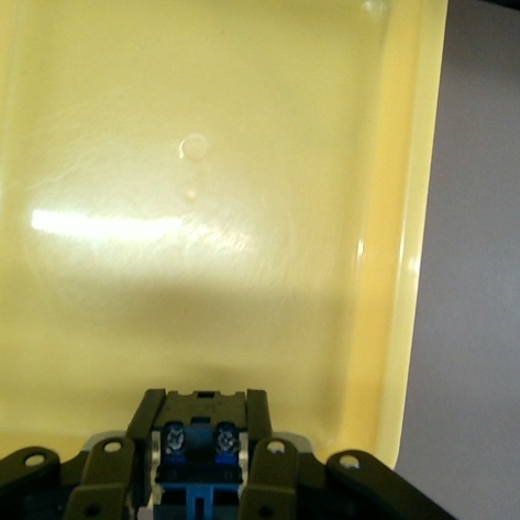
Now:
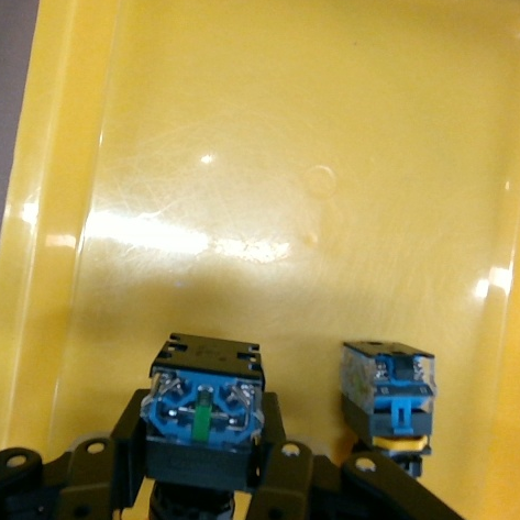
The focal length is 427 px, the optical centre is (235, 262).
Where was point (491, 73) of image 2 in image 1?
[342, 54]
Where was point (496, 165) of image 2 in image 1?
[348, 131]
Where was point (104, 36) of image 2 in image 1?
[4, 30]
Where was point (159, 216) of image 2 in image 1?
[59, 179]
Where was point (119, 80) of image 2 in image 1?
[20, 67]
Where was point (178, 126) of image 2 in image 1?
[73, 105]
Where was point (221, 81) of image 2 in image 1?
[108, 66]
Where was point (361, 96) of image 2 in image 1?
[229, 76]
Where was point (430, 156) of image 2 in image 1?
[290, 125]
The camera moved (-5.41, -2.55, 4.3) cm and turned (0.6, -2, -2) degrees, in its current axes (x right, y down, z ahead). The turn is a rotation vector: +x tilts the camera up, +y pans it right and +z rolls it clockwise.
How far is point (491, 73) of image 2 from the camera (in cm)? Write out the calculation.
In image 1: (342, 54)
Lens distortion: small
Corrected for the turn = (342, 54) rotated by (-0.6, 2, 2) degrees = (365, 62)
Shift in x = 365 - 491 = -126 px
Pixels from centre = 365 - 235 = 130 px
Depth = (focal length · move right - pixels from centre · move ahead) / shift = (427 · (-5.41) - 130 · 4.3) / (-126) = (-2310.07 - 559) / (-126) = -2869.07 / (-126) = 22.8 cm
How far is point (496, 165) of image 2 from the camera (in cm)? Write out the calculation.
In image 1: (348, 131)
Lens distortion: small
Corrected for the turn = (348, 131) rotated by (-0.6, 2, 2) degrees = (368, 139)
Shift in x = 368 - 496 = -128 px
Pixels from centre = 368 - 235 = 133 px
Depth = (focal length · move right - pixels from centre · move ahead) / shift = (427 · (-5.41) - 133 · 4.3) / (-128) = (-2310.07 - 571.9) / (-128) = -2881.97 / (-128) = 22.5 cm
